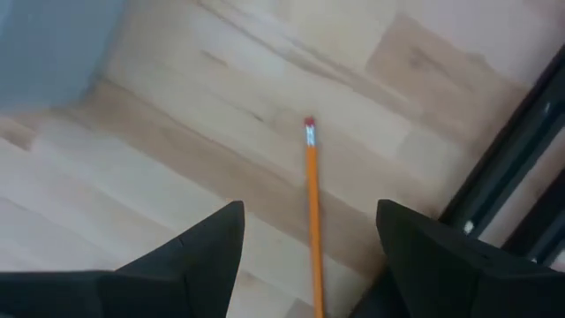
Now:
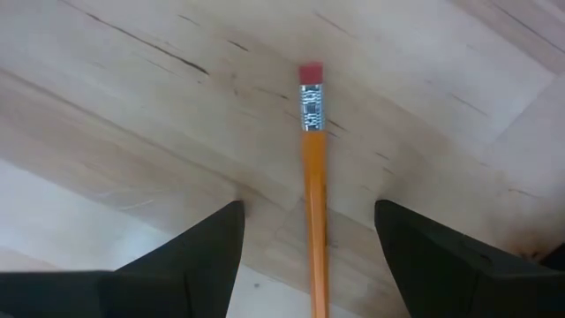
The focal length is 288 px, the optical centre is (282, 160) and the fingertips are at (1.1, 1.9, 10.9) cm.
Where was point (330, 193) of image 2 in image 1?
[321, 179]
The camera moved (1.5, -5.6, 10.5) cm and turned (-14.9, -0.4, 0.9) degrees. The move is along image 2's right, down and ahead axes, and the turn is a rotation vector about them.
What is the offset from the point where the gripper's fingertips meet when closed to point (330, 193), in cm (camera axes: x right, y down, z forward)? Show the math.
Same point in image 1: (321, 179)
Lens distortion: small
Corrected for the turn = (321, 179) rotated by (14.9, 0.4, -0.9) degrees = (323, 103)
Shift in y = 103 - 193 = -90 px
Pixels from centre = 103 - 160 = -57 px
Depth = (focal length * move down - pixels from centre * move ahead) / shift = (288 * (-5.6) - (-57) * 10.5) / (-90) = (-1612.8 - (-598.5)) / (-90) = -1014.3 / (-90) = 11.3 cm
Right of the camera = (x - centre x) * depth / focal length = (330 - 282) * 11.3 / 288 = 1.9 cm
Down from the camera = (y - centre y) * depth / focal length = (193 - 160) * 11.3 / 288 = 1.3 cm
From the fingertips = (right, down, depth) - fingertips = (1.9, 1.3, 11.3) - (1.1, 1.9, 10.9) = (0.8, -0.6, 0.4) cm
Between the fingers? yes
